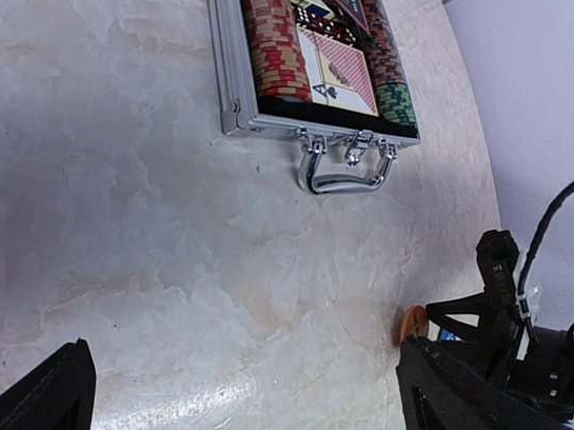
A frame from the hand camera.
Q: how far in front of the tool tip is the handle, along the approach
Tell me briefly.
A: About 18.4 centimeters, forward only.
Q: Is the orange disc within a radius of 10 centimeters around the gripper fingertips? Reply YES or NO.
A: NO
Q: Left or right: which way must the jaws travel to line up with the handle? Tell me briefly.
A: right
